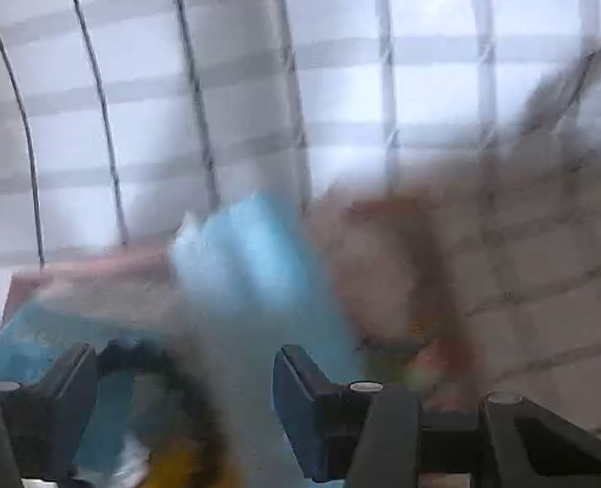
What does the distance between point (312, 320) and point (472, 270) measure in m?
0.126

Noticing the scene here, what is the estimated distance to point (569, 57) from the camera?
0.794ft

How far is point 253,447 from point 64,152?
7.14 inches

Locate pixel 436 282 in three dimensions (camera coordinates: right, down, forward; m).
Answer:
(0.058, 0.016, 0.262)

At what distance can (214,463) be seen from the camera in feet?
0.611

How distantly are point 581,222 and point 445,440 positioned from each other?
0.814ft

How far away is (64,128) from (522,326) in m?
0.235

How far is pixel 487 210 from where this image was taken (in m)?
0.311

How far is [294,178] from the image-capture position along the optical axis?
30.9cm

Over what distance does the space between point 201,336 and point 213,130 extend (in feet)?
0.377

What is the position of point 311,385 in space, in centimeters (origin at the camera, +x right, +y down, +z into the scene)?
(0.2, 2.4, 10.4)

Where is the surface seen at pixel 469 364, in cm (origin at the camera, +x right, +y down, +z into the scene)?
(7.0, 4.9, 24.9)

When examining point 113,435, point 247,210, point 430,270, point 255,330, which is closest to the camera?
point 113,435

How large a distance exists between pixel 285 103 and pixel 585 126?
0.144 m

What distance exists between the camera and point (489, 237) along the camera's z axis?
30.6 centimetres

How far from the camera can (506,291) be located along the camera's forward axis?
0.286 m

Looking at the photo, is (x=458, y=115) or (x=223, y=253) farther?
(x=458, y=115)

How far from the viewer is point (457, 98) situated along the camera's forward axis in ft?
0.887

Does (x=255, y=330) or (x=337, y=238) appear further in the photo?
(x=337, y=238)

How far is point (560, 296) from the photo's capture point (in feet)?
0.908

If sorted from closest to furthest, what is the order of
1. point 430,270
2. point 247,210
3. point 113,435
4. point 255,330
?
point 113,435
point 255,330
point 247,210
point 430,270

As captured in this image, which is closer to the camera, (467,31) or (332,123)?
(467,31)

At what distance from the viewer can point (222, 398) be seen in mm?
197
